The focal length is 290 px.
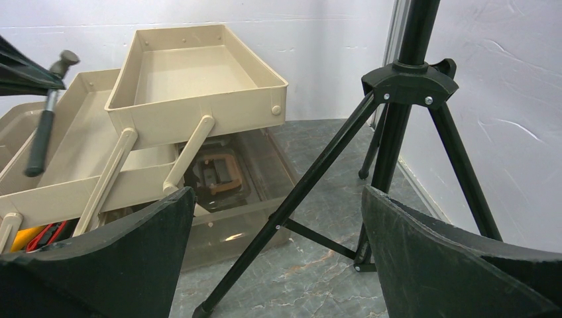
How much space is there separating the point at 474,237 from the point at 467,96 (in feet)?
1.466

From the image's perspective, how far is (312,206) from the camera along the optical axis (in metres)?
0.473

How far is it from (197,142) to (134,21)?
1.496 feet

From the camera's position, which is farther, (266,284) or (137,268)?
(266,284)

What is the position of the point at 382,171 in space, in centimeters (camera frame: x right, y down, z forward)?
(9.7, 1.0, 26.8)

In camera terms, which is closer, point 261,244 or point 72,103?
point 261,244

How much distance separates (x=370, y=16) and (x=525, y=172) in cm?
43.0

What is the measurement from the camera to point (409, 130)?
23.75 inches

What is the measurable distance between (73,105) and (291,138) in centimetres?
41.4

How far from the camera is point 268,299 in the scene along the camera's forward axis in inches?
13.54

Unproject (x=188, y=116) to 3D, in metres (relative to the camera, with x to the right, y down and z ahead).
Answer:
(-0.085, -0.041, 0.267)

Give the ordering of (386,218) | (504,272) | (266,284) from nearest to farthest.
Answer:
(504,272), (386,218), (266,284)

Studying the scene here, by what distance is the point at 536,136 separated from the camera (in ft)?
1.107

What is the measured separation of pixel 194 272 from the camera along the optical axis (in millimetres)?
374

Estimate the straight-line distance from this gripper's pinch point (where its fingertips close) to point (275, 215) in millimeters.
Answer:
122

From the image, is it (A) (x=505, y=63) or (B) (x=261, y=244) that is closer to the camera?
(B) (x=261, y=244)

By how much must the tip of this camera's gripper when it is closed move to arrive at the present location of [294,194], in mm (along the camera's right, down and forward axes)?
(15, 14, 108)

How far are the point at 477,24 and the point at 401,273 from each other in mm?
465

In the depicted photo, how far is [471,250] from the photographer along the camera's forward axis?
0.222 feet

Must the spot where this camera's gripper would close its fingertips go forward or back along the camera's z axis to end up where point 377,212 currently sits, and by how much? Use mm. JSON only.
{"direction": "back", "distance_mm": 24}

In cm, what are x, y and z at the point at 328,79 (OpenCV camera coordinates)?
(11.6, -19.3, 68.1)

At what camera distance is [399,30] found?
0.610 m

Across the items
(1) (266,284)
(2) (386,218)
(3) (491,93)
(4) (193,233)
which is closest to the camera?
(2) (386,218)

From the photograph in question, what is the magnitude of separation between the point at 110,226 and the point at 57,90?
1.075 ft

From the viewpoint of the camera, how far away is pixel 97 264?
72 millimetres

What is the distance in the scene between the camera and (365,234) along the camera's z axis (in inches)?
12.68

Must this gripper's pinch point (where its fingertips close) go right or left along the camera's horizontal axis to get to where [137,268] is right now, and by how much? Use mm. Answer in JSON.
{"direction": "left", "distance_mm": 44}
